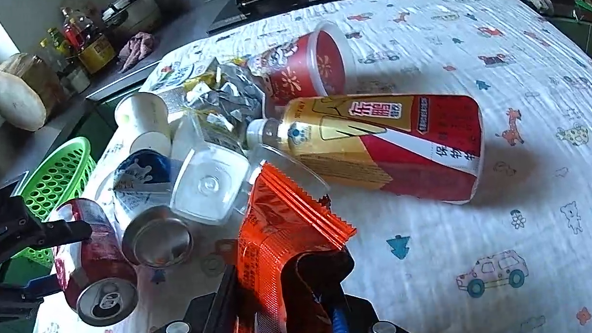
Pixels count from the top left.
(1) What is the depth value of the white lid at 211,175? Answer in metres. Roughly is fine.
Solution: 0.20
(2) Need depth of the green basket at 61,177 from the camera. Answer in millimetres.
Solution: 545
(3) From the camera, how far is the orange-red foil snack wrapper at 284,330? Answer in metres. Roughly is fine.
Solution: 0.09
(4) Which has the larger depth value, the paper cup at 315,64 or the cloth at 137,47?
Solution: cloth
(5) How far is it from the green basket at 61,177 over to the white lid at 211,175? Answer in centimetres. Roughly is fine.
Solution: 55
